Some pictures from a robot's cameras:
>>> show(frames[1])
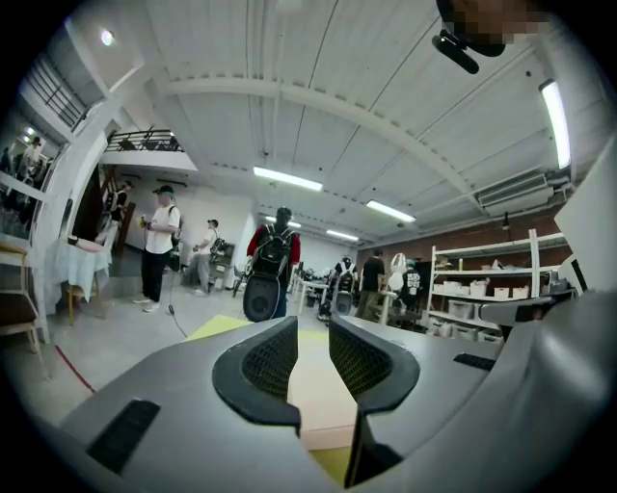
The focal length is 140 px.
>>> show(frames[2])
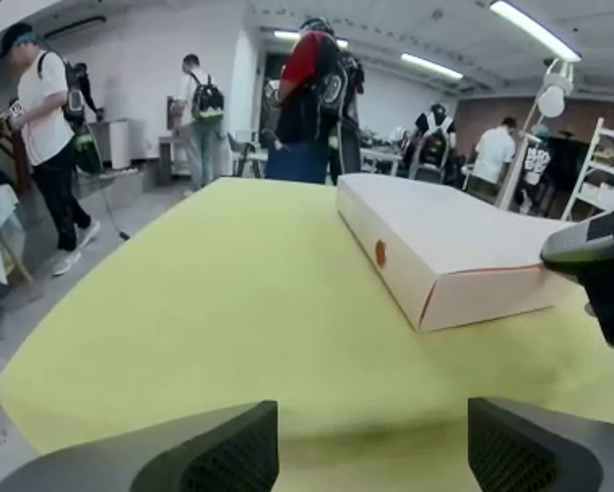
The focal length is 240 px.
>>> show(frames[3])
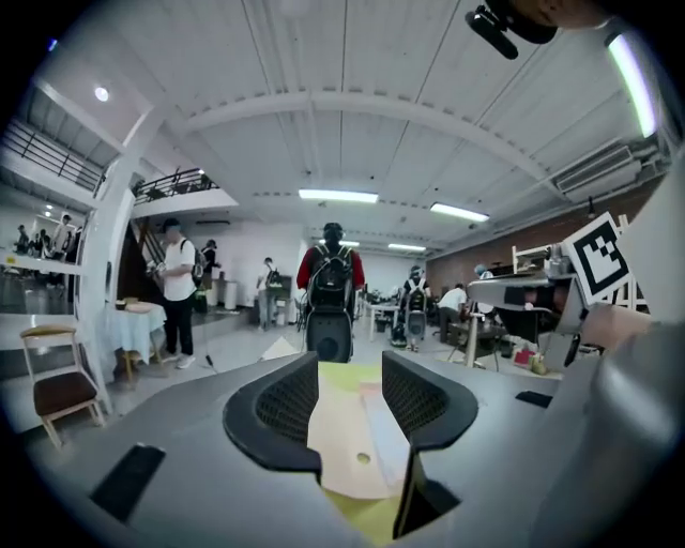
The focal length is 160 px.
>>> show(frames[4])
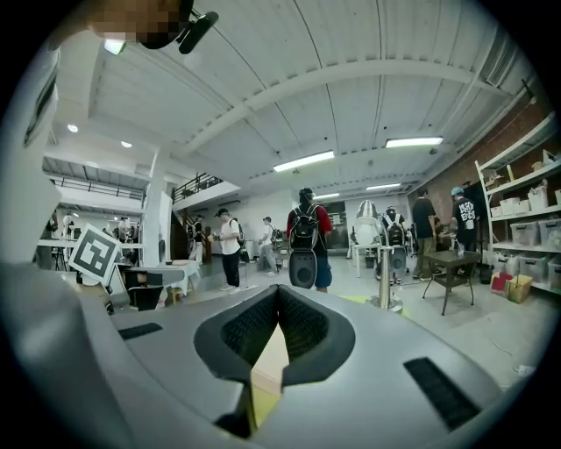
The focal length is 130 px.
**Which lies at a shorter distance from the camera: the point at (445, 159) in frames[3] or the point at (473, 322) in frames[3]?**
the point at (473, 322) in frames[3]

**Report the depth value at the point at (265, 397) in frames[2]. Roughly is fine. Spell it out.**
thirteen centimetres

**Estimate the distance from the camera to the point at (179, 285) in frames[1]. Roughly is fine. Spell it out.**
two hundred seventy-one centimetres

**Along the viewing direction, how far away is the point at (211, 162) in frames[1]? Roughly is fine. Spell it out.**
two hundred sixty-six centimetres

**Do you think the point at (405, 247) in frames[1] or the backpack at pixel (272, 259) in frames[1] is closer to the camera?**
the backpack at pixel (272, 259) in frames[1]

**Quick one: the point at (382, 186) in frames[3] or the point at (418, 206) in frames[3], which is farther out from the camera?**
the point at (418, 206) in frames[3]

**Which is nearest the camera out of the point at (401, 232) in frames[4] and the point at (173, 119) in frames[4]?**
the point at (173, 119) in frames[4]

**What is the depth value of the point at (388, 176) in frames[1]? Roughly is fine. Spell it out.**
two hundred thirty-four centimetres

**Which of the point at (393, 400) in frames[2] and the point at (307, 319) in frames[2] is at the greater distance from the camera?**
the point at (307, 319) in frames[2]

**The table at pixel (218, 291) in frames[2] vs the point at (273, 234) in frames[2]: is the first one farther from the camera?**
no

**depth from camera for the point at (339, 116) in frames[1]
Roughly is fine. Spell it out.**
one hundred forty-seven centimetres

